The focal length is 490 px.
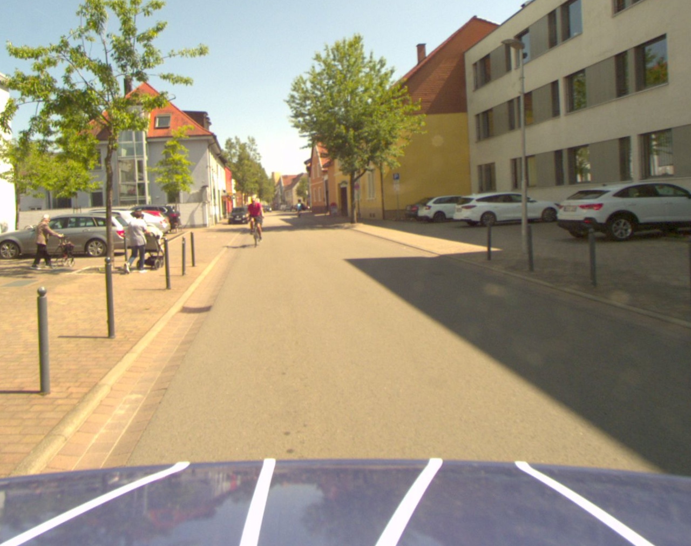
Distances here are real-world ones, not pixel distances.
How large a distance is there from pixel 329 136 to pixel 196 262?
16268 millimetres

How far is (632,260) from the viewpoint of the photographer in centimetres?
1194

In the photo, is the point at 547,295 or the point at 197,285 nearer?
the point at 547,295

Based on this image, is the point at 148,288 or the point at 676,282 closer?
the point at 676,282

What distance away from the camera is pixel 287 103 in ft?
103

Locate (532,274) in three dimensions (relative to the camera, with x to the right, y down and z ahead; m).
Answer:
(3.41, -0.04, 10.08)

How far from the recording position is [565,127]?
78.1 feet

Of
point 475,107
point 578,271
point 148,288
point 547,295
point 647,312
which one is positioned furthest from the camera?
point 475,107

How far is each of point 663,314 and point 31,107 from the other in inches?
524

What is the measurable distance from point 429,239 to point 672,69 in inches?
385

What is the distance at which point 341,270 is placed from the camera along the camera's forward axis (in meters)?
11.8

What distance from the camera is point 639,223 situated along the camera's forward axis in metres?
14.3

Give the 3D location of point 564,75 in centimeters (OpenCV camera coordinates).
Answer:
(974, -910, 2341)

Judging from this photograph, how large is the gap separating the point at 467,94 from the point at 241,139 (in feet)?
65.7

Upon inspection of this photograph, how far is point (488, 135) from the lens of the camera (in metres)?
31.8

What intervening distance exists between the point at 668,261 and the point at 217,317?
377 inches

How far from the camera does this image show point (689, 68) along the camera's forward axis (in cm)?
1733

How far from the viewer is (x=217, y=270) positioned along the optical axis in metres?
12.9

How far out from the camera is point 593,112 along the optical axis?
2196 cm

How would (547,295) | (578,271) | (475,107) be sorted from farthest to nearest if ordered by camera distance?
(475,107), (578,271), (547,295)

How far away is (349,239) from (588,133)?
37.2ft

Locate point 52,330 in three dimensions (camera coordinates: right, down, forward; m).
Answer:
(-4.25, 0.84, 6.63)

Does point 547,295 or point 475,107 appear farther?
point 475,107
